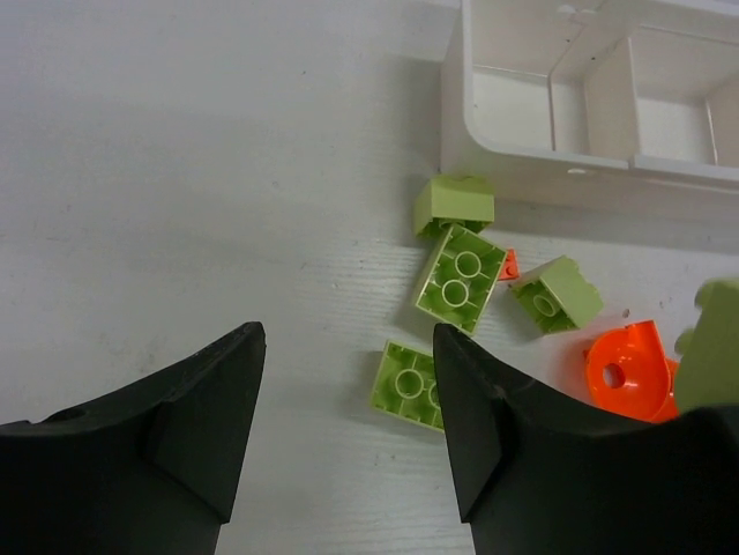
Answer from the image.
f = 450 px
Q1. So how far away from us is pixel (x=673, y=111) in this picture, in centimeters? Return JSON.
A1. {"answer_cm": 28.3}

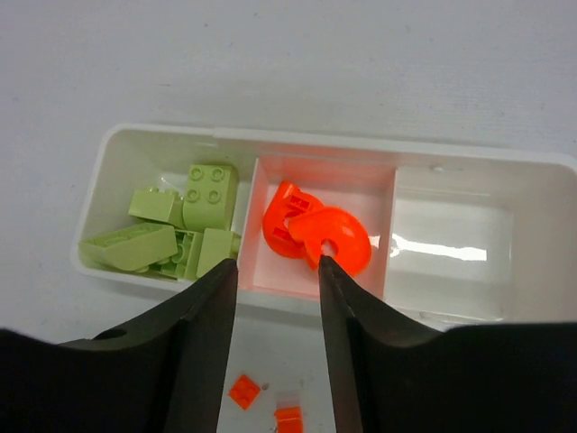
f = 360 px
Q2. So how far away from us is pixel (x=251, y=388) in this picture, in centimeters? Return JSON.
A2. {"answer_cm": 23.5}

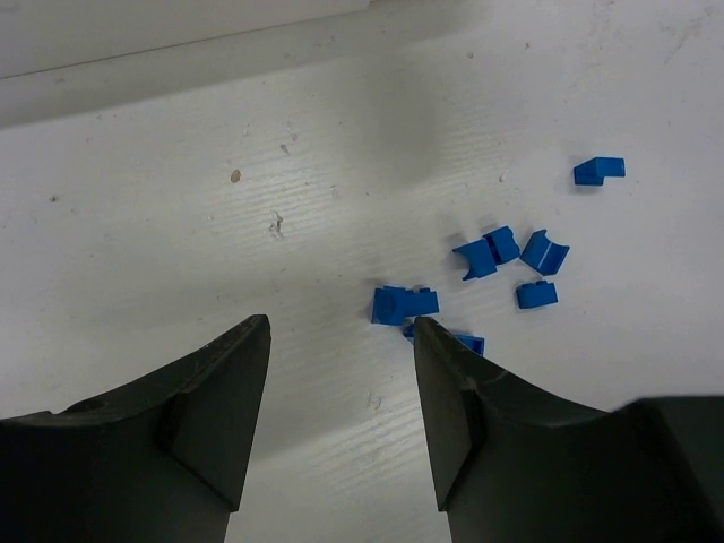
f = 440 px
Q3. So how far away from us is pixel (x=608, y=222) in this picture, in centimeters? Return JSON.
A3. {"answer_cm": 22.5}

